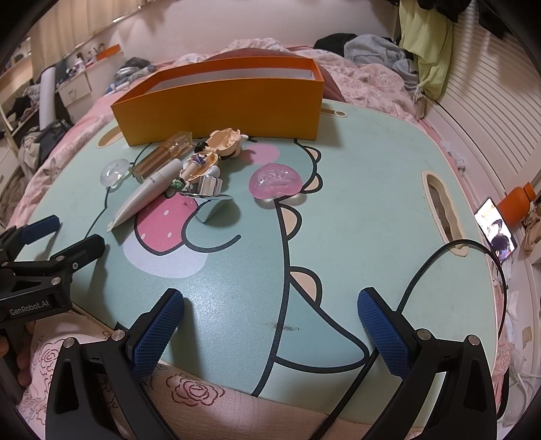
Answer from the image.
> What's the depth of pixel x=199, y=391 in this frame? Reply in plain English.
The distance between the lens and pixel x=199, y=391 is 0.075 meters.
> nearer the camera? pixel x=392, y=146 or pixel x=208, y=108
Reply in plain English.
Of pixel x=392, y=146 and pixel x=208, y=108, the camera is closer to pixel x=208, y=108.
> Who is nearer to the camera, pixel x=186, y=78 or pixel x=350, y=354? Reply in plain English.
Weighing pixel x=186, y=78 against pixel x=350, y=354 for camera distance, the nearer is pixel x=350, y=354.
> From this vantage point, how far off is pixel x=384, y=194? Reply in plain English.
From the lens, pixel x=384, y=194 is about 0.160 meters away.
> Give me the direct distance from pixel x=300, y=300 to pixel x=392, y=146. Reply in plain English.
The Euclidean distance from pixel x=300, y=300 to pixel x=392, y=146 measures 0.212 meters.
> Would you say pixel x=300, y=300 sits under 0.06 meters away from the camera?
No.
